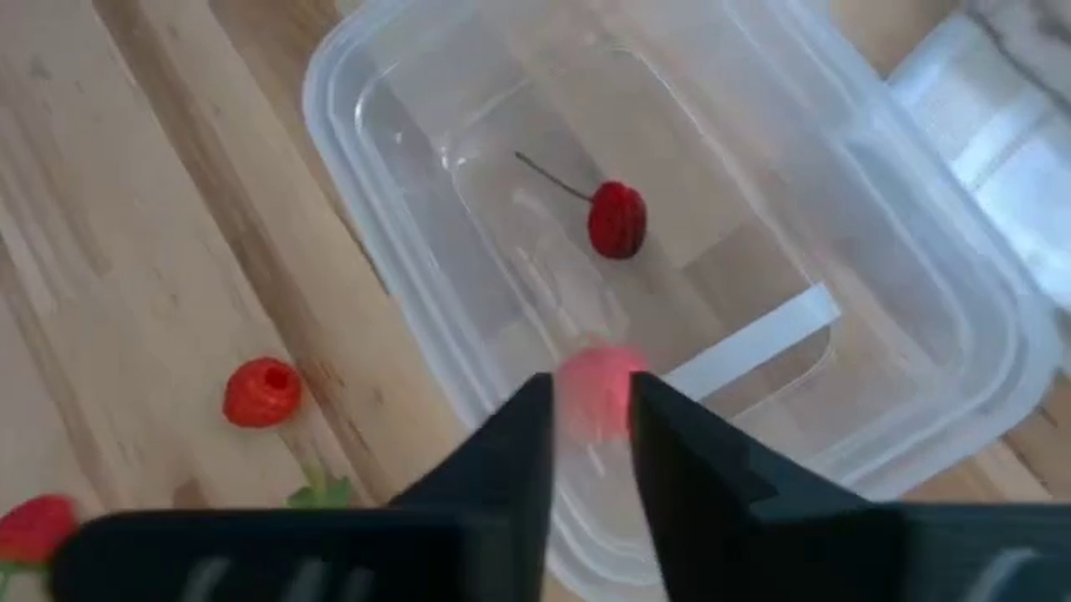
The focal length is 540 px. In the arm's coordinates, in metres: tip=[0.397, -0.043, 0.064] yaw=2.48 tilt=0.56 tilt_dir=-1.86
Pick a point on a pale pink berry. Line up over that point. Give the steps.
Pale pink berry: pixel (598, 388)
Spot straight below the gripper: (625, 392)
Error right in the picture ≈ -0.008 m
Error up in the picture ≈ 0.001 m
Picture right, in the arm's axes = (cos(yaw), sin(yaw)) = (cos(2.48), sin(2.48)) = (-0.789, 0.614)
Picture up, in the arm's axes = (-sin(yaw), cos(yaw)) = (-0.614, -0.789)
Move = error right * picture right + error up * picture up = -0.008 * (-0.789, 0.614) + 0.001 * (-0.614, -0.789) = (0.006, -0.006) m
Target = tip + move = (0.397, -0.043) + (0.006, -0.006) = (0.403, -0.049) m
Length of the move = sqrt(0.006^2 + (-0.006)^2) = 0.008 m
Already lined up (within 0.02 m)? 0.008 < 0.02, so yes
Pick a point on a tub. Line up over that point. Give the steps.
Tub: pixel (937, 417)
Spot straight below the gripper: (625, 392)
Error right in the picture ≈ 0.071 m
Error up in the picture ≈ -0.005 m
Picture right, in the arm's axes = (cos(yaw), sin(yaw)) = (cos(2.48), sin(2.48)) = (-0.789, 0.614)
Picture up, in the arm's axes = (-sin(yaw), cos(yaw)) = (-0.614, -0.789)
Move = error right * picture right + error up * picture up = 0.071 * (-0.789, 0.614) + (-0.005) * (-0.614, -0.789) = (-0.053, 0.048) m
Target = tip + move = (0.397, -0.043) + (-0.053, 0.048) = (0.344, 0.005) m
Length of the move = sqrt((-0.053)^2 + 0.048^2) = 0.072 m
Already lined up (within 0.02 m)? 0.072 >= 0.02, so no
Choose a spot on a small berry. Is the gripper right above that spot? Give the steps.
Small berry: pixel (265, 390)
Spot straight below the gripper: (625, 392)
Error right in the picture ≈ -0.120 m
Error up in the picture ≈ 0.000 m
Picture right, in the arm's axes = (cos(yaw), sin(yaw)) = (cos(2.48), sin(2.48)) = (-0.789, 0.614)
Picture up, in the arm's axes = (-sin(yaw), cos(yaw)) = (-0.614, -0.789)
Move = error right * picture right + error up * picture up = -0.120 * (-0.789, 0.614) + 0.000 * (-0.614, -0.789) = (0.095, -0.074) m
Target = tip + move = (0.397, -0.043) + (0.095, -0.074) = (0.492, -0.117) m
Length of the move = sqrt(0.095^2 + (-0.074)^2) = 0.120 m
Lined up (within 0.02 m)? 0.120 >= 0.02, so no
